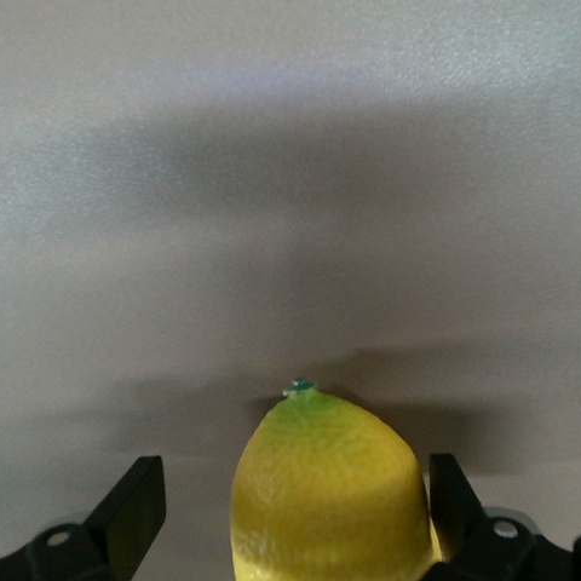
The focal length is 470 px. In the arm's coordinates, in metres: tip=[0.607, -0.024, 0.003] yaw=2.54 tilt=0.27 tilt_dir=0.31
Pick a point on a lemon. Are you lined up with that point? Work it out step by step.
Lemon: at (329, 501)
Where the gripper would land: (297, 462)
Offset right in the picture ≈ 0.018 m
Offset up in the picture ≈ 0.017 m (as if seen from straight overhead; perspective puts the point's pixel below the landing spot)
Picture right, in the arm's axes = (cos(yaw), sin(yaw)) = (cos(2.54), sin(2.54)) = (-0.824, 0.566)
Picture up, in the arm's axes = (-sin(yaw), cos(yaw)) = (-0.566, -0.824)
Move = offset right * picture right + offset up * picture up = 0.018 * (-0.824, 0.566) + 0.017 * (-0.566, -0.824) = (-0.024, -0.004) m
New position = tip + move = (0.607, -0.024) + (-0.024, -0.004) = (0.583, -0.028) m
Length of the move = sqrt((-0.024)^2 + (-0.004)^2) = 0.024 m
Lined up (within 0.02 m)? 0.024 >= 0.02, so no
